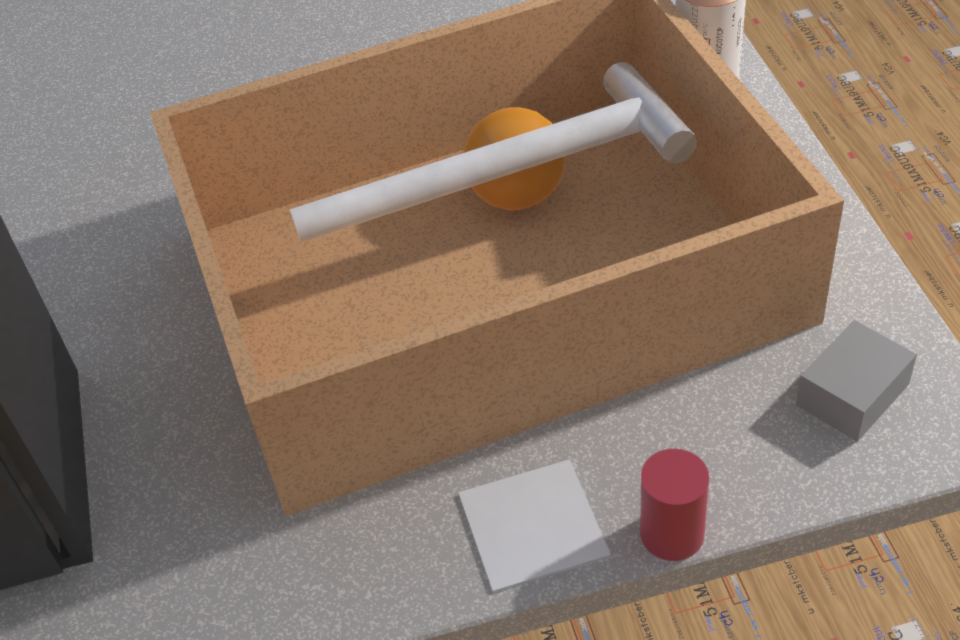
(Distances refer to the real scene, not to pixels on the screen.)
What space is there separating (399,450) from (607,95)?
403 millimetres

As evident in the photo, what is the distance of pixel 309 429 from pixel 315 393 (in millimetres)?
32

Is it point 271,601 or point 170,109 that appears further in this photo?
point 170,109

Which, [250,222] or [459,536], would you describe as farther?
[250,222]

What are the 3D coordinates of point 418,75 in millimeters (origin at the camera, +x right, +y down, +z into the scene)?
(-48, -190, 1003)

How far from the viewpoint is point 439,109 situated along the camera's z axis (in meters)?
1.034

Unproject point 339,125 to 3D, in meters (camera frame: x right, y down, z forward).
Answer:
(-0.110, -0.152, 1.009)

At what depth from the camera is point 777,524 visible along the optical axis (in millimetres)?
812

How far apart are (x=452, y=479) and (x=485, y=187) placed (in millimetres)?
241

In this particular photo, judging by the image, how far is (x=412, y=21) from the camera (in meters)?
1.205

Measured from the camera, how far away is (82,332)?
38.34 inches

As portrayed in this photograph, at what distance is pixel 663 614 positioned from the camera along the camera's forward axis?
1.593 meters

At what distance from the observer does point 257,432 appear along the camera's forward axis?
30.69 inches

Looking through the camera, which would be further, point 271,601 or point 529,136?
point 529,136

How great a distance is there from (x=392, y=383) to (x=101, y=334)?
29.3 cm

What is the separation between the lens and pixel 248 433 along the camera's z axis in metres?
0.896

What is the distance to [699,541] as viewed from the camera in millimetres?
797

